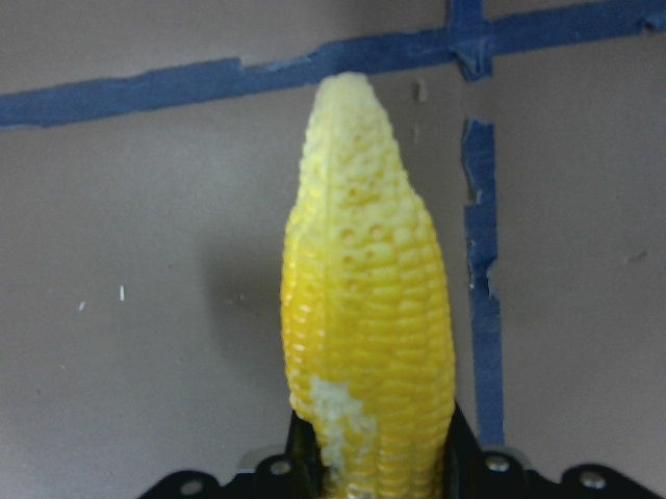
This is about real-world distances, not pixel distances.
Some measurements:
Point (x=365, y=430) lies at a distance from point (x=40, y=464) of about one hundred thirty-two millimetres.
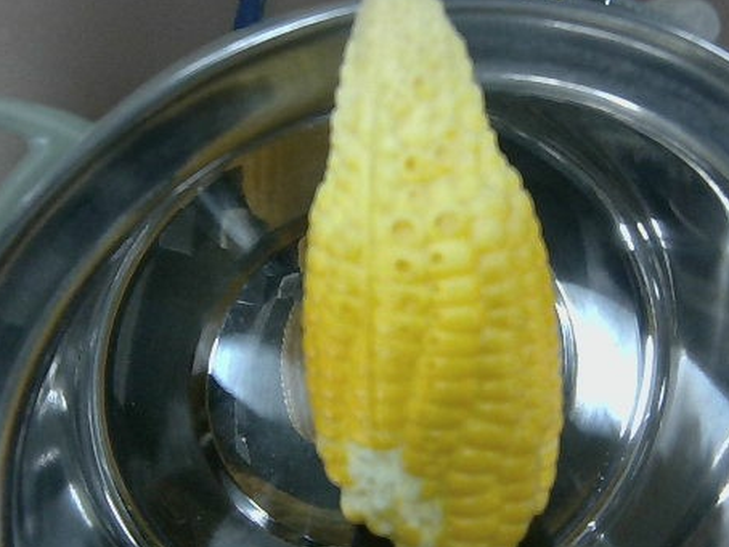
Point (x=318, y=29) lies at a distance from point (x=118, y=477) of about one hundred fifty-five millimetres.
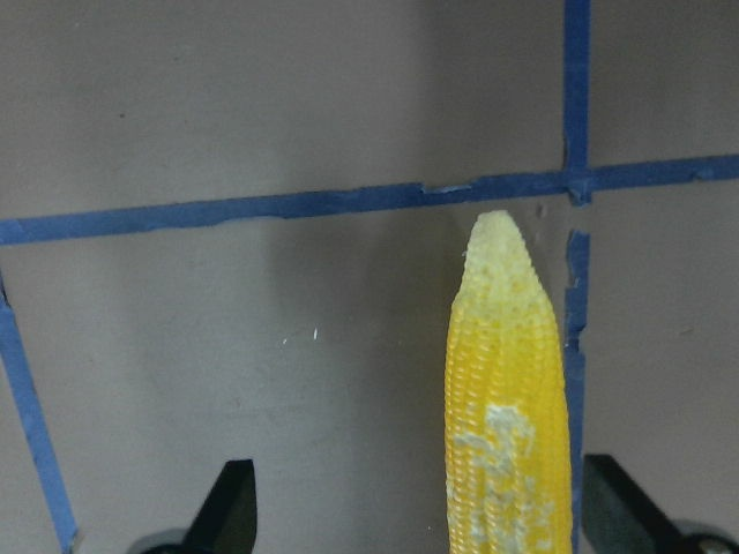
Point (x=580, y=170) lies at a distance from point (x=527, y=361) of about sixty-nine millimetres.
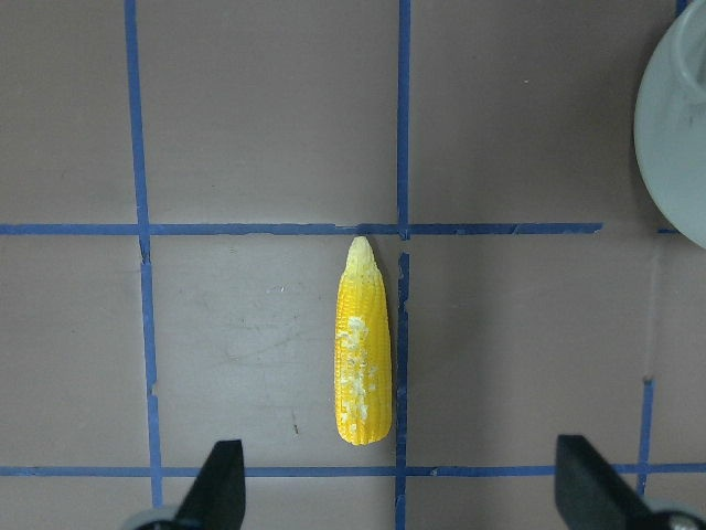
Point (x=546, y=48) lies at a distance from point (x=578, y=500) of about four hundred twenty-four millimetres.
